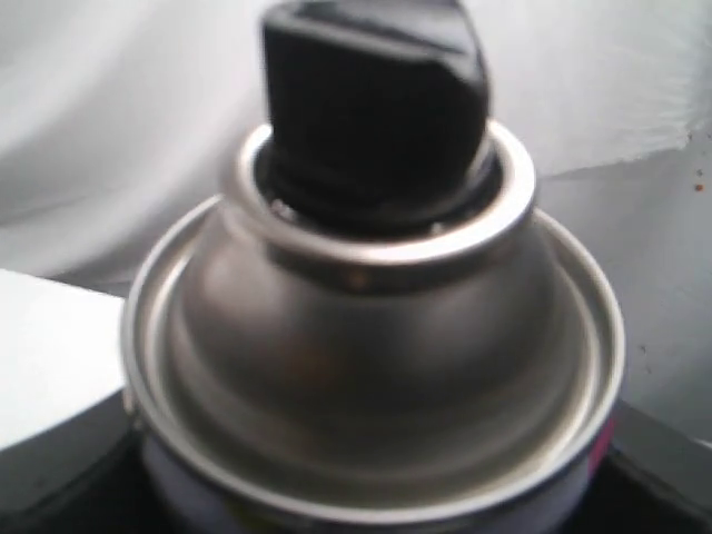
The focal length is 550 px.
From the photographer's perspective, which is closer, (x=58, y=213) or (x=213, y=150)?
(x=213, y=150)

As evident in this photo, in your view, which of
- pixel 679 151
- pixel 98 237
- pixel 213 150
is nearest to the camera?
pixel 679 151

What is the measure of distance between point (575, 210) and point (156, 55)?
0.669 m

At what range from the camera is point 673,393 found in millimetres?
864

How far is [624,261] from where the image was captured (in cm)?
79.1

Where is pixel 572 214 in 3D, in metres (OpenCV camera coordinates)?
(0.305, -0.043, 0.777)

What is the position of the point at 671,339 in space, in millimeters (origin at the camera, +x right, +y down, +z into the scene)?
(471, 142, 826)

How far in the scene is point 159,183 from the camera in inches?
38.39

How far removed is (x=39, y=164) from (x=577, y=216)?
0.954 meters

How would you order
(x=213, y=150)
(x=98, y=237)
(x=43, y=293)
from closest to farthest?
(x=43, y=293), (x=213, y=150), (x=98, y=237)

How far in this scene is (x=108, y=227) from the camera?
106.0 cm

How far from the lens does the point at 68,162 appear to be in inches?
40.42

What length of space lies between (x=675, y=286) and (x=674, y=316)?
0.051m

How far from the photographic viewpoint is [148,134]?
93.6 cm

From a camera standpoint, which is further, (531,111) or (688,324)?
(688,324)

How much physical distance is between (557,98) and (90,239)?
885mm

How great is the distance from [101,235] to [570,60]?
876 millimetres

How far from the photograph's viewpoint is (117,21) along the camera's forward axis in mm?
852

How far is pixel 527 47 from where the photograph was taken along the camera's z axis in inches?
26.96

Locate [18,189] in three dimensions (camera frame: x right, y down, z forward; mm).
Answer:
(-668, -109, 1098)

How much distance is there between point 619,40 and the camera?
2.112 feet

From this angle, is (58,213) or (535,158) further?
(58,213)

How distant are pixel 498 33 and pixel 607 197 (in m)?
0.265
